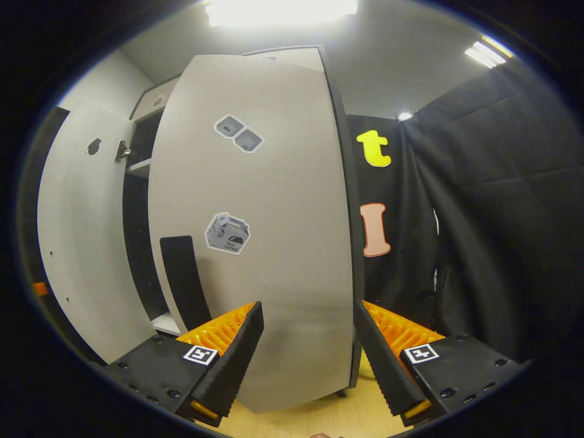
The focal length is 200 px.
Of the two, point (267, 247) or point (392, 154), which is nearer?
point (267, 247)

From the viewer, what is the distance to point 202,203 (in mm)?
254

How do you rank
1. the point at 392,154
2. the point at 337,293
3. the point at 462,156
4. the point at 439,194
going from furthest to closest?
1. the point at 392,154
2. the point at 439,194
3. the point at 462,156
4. the point at 337,293

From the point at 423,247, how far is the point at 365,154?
699 mm

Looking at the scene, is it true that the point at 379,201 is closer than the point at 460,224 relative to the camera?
No

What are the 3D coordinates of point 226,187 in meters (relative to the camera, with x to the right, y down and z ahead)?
(-0.090, -0.050, 0.254)

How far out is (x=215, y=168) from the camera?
0.835 ft

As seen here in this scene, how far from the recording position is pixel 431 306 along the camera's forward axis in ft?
2.585

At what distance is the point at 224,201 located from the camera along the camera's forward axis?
0.253 m

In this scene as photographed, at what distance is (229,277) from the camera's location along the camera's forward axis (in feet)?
0.826

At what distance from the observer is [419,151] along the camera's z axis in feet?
3.076

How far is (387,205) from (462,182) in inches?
17.99

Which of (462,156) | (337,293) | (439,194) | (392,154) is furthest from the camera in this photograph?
(392,154)

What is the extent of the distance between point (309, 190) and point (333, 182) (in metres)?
0.036

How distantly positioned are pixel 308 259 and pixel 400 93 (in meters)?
1.545

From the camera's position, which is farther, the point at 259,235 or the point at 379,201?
the point at 379,201

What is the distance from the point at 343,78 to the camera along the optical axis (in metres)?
1.051

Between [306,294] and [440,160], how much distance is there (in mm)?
1040

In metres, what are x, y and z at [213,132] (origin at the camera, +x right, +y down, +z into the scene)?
(-0.123, -0.150, 0.255)

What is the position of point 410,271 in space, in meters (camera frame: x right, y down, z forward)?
(0.677, 0.340, 0.930)

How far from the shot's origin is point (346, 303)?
24.9 cm

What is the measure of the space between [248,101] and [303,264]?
0.977 ft

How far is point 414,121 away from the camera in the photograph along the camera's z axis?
924 mm
